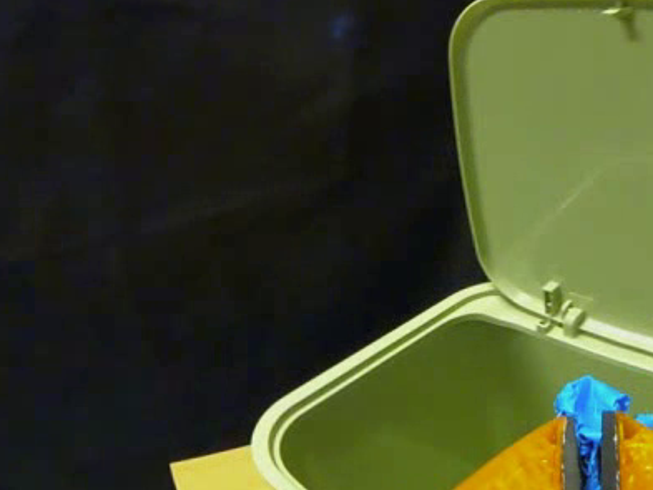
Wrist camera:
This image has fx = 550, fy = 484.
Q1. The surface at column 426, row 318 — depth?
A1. Its depth is about 31.5 cm.

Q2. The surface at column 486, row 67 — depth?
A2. Its depth is about 22.7 cm.

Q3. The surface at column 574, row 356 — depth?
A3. Its depth is about 27.9 cm.

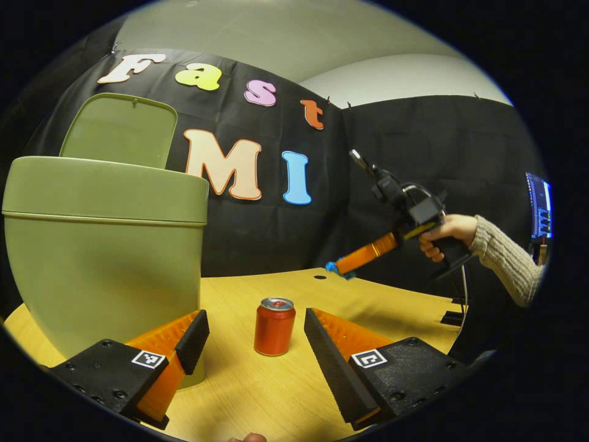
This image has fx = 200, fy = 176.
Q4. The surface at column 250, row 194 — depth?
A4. Its depth is about 74.8 cm.

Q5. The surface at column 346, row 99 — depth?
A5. Its depth is about 118.1 cm.

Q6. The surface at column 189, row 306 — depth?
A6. Its depth is about 14.1 cm.

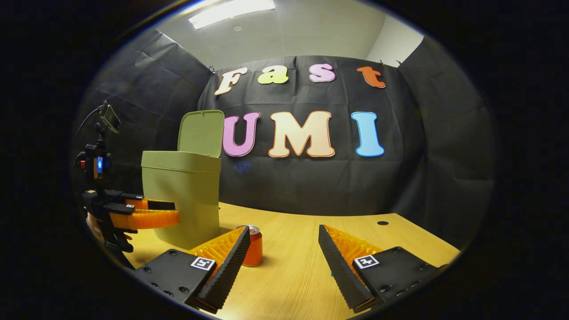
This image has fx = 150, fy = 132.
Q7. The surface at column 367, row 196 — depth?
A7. Its depth is about 67.1 cm.

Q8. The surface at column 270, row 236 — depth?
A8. Its depth is about 47.0 cm.

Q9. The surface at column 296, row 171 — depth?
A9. Its depth is about 77.9 cm.

